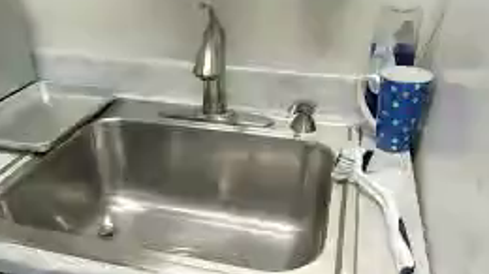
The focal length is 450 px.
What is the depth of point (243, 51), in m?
0.982
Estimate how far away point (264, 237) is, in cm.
93.6
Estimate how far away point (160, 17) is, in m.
0.992
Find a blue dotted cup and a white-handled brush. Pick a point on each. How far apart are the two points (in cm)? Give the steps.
Blue dotted cup: pixel (395, 94), depth: about 77.4 cm
White-handled brush: pixel (348, 167), depth: about 75.0 cm
Gap in the image plane: about 15.7 cm
Depth gap = 77.4 - 75.0 = 2.4 cm
Straight-line distance = sqrt(gap in the image plane^2 + depth gap^2) = sqrt(15.7^2 + 2.4^2) = 15.9 cm
